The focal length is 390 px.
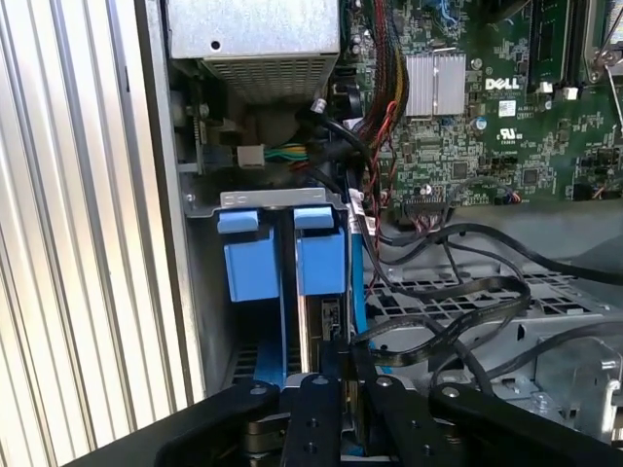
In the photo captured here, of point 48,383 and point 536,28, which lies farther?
point 48,383

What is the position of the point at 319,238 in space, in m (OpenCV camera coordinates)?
(0.004, 0.000, 0.167)

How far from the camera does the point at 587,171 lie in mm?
313

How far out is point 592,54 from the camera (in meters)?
0.29

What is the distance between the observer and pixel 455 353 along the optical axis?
24.0 cm

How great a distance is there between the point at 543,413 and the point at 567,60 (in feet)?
0.79

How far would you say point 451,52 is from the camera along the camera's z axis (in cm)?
28.3

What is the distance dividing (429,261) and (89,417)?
329 mm

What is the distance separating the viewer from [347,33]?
260mm

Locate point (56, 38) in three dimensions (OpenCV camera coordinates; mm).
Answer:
(-187, -147, 280)

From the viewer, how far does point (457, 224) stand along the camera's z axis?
0.32 m

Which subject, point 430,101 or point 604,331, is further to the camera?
point 430,101

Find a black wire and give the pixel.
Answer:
(453, 334)

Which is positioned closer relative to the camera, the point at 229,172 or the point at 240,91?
the point at 229,172

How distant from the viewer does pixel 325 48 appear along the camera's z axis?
0.14 metres

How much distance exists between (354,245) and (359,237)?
1.2 centimetres

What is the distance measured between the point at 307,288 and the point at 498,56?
0.800 feet

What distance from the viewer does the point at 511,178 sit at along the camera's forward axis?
0.31m

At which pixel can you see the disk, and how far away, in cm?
(322, 255), 16.8 cm
